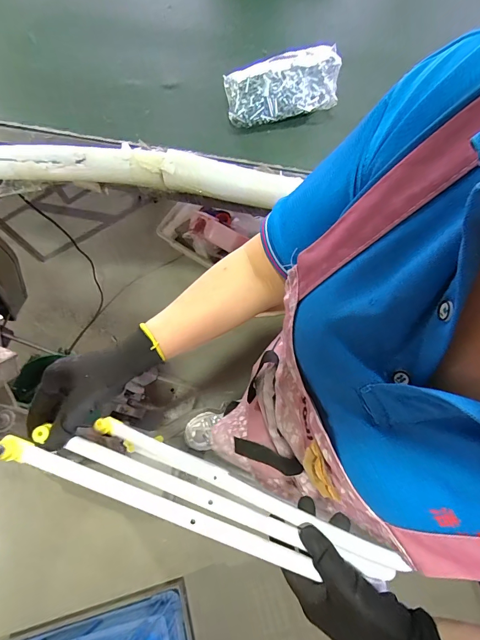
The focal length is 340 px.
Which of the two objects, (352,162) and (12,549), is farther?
(12,549)

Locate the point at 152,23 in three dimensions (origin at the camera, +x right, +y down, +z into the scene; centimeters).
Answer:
(-26.2, -88.3, 100.6)

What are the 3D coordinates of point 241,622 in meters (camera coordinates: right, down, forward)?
(0.007, 1.121, 1.253)

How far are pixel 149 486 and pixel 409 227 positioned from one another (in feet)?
1.099

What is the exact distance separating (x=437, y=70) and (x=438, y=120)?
0.128 feet

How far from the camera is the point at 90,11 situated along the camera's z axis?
1041mm

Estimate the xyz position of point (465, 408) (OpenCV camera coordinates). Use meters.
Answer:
(0.112, 0.044, 0.167)

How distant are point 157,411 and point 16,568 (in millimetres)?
912

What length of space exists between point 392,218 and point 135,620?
4.175 ft

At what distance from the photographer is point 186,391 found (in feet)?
4.410

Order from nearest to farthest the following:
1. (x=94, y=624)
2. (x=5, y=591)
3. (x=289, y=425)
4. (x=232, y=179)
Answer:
(x=289, y=425) → (x=232, y=179) → (x=94, y=624) → (x=5, y=591)

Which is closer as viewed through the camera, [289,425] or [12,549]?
[289,425]

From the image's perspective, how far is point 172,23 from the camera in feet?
3.320

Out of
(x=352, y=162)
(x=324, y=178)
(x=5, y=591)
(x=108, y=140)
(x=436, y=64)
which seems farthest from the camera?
(x=5, y=591)

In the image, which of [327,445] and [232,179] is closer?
[327,445]

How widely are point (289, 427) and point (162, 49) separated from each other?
3.543 ft

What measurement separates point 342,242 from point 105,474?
0.319m

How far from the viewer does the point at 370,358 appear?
21.7cm

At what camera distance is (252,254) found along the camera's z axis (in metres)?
0.387

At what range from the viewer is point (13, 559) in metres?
1.398

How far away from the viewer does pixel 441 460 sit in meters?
0.187

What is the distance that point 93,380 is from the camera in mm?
359

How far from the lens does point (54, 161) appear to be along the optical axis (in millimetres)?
770
